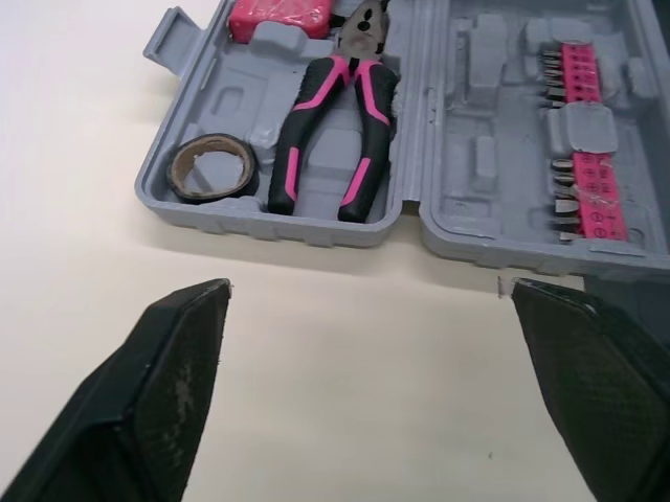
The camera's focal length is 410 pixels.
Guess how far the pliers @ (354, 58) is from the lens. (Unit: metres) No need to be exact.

0.23 m

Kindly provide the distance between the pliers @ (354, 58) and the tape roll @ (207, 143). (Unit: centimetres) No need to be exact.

10 cm

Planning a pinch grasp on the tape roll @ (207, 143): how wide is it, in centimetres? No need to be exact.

4 cm

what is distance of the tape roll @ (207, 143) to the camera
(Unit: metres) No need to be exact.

0.21 m

